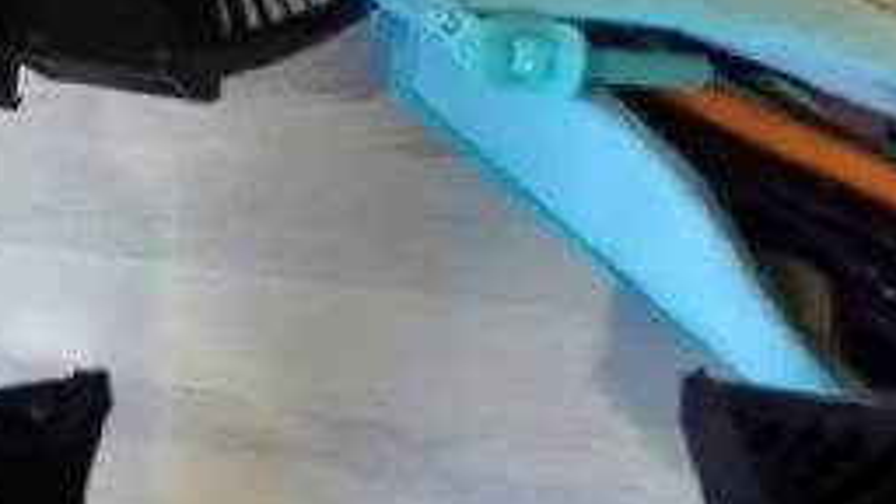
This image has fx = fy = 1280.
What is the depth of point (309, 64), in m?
0.442
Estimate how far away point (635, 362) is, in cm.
39.5
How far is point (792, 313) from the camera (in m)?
0.341
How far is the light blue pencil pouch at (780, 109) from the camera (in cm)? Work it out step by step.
Real size ≈ 8.4 cm
Edge pixels: (645, 296), (859, 2)
Size in pixels = √((859 − 645)² + (296 − 2)²) = 364 px
Distance = focal length × real size ÷ size in pixels = 1280 × 8.4 ÷ 364 = 29.5 cm
